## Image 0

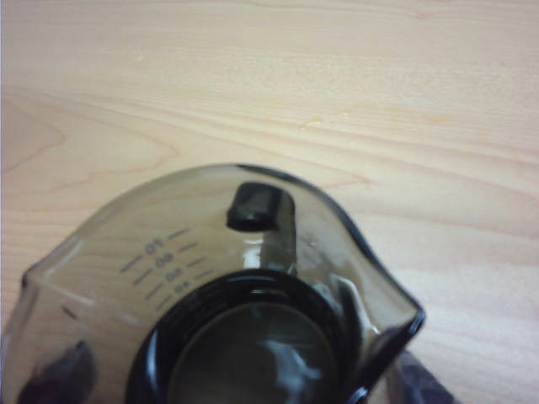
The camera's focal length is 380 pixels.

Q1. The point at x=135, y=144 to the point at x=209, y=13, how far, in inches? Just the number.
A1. 6

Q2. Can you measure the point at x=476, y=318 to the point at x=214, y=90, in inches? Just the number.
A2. 7

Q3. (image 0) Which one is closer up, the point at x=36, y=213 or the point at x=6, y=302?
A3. point at x=6, y=302

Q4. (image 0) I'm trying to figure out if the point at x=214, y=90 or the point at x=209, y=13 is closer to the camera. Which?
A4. point at x=214, y=90

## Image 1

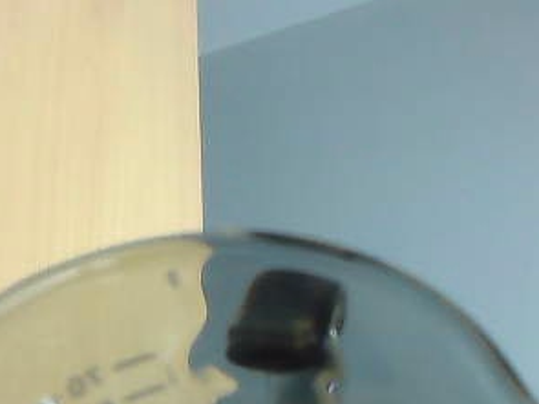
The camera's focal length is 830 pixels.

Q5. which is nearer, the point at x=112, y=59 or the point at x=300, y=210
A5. point at x=112, y=59

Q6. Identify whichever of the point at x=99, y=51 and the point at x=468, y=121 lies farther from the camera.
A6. point at x=468, y=121

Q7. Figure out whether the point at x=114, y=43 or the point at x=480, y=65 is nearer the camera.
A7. point at x=114, y=43

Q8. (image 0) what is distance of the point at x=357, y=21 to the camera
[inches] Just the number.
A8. 9

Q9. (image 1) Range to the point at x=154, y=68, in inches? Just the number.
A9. 31

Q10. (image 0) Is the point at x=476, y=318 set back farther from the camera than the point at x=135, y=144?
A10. no

